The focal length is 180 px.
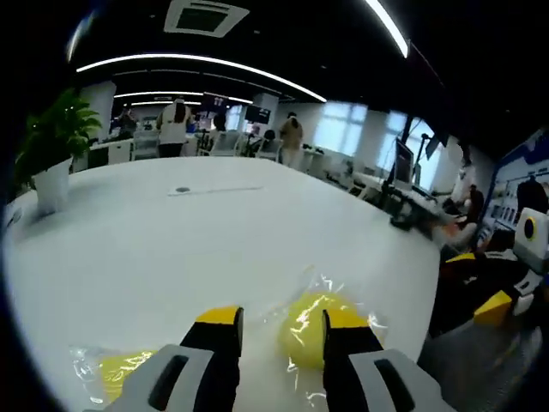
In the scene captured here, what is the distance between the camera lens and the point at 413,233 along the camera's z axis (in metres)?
0.544

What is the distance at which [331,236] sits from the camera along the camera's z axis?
0.384 m

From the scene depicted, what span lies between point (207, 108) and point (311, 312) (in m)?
3.371

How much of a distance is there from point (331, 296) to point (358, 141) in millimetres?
4975

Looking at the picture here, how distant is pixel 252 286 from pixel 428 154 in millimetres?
1947

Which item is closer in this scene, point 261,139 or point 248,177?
point 248,177

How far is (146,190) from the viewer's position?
38.7cm

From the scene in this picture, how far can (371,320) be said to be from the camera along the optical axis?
0.641 feet

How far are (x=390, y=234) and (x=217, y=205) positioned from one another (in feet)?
1.584

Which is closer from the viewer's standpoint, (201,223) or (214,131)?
(201,223)

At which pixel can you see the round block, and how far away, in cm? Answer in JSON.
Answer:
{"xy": [307, 319], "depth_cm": 14.2}

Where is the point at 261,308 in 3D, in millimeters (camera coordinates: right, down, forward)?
(-26, 95, 189)

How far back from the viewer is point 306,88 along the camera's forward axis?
373.4 cm

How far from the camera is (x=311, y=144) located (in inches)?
199.57

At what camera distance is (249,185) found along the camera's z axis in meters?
0.573

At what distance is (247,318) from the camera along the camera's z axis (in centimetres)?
17.2

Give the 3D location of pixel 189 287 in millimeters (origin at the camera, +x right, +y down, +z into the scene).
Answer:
(-113, 75, 185)

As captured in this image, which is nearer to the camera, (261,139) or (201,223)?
(201,223)
